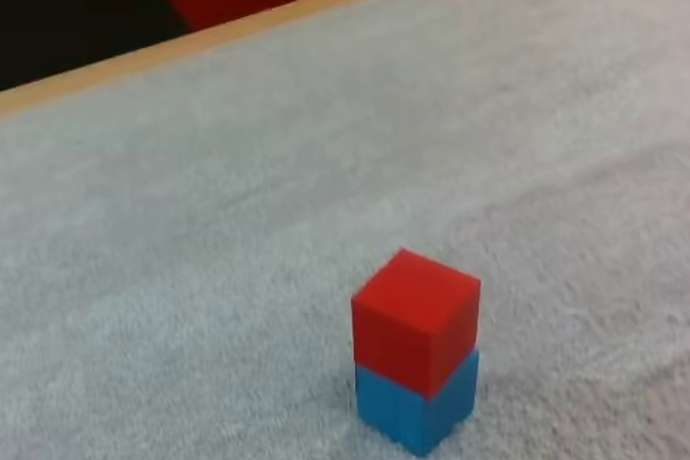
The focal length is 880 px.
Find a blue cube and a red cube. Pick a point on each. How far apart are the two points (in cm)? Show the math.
Blue cube: at (412, 419), depth ≈ 39.0 cm
Red cube: at (415, 310), depth ≈ 35.9 cm
Gap across the image ≈ 4.8 cm
Depth gap = 39.0 − 35.9 = 3.1 cm
Distance = √(gap across the image² + depth gap²) = √(4.8² + 3.1²) = 5.7 cm
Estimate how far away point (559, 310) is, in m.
0.46
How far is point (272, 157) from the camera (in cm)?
59.3
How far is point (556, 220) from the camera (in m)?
0.52
